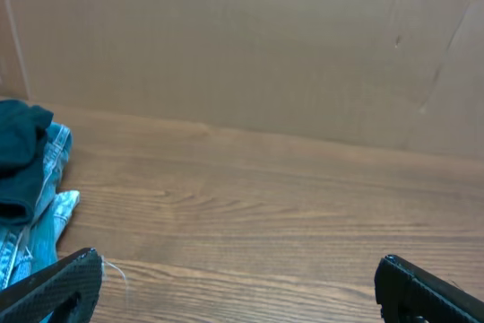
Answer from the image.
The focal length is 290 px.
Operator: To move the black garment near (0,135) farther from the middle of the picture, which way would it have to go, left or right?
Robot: Left
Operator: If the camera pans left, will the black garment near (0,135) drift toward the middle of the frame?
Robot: Yes
